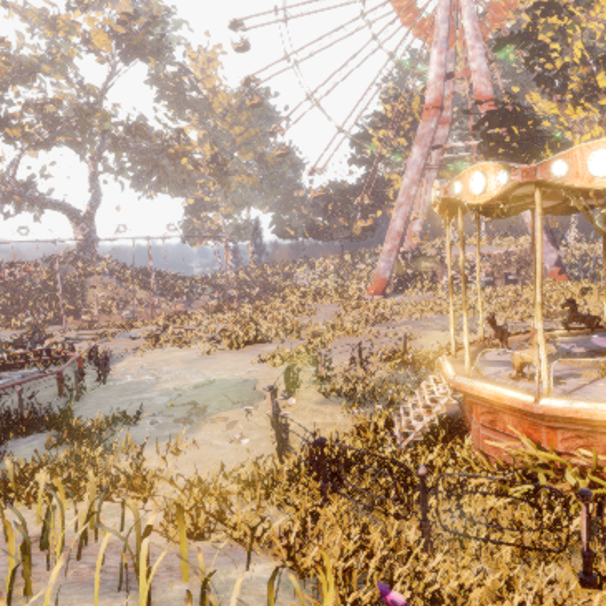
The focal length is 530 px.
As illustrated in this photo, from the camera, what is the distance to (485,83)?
132ft

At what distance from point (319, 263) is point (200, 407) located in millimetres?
63113

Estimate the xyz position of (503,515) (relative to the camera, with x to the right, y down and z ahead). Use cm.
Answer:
(308, 322, 777)

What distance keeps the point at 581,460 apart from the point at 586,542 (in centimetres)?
213

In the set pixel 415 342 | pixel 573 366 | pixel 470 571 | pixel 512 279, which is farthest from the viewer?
pixel 512 279

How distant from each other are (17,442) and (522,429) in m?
11.3

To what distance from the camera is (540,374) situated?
8.76 metres

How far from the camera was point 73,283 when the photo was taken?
46909mm

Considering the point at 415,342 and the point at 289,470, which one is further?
the point at 415,342

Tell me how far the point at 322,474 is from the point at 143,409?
26.8 ft

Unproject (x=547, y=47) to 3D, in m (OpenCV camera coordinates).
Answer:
(15.21, -15.91, 30.75)

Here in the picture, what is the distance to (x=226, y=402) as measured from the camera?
15072 mm

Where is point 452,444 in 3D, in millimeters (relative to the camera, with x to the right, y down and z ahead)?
(3056, 2834, 10439)

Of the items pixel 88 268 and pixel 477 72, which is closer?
pixel 477 72

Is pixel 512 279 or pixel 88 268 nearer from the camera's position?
pixel 512 279

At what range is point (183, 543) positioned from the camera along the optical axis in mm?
6430

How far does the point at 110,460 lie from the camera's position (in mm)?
10451

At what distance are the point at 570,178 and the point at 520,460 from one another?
4.79 m

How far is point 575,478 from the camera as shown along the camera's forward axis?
290 inches

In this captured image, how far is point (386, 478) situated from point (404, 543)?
179cm

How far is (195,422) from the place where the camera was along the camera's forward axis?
13.5m

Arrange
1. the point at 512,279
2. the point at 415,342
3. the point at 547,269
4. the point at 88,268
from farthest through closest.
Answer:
the point at 88,268, the point at 512,279, the point at 547,269, the point at 415,342

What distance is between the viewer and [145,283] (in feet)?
166
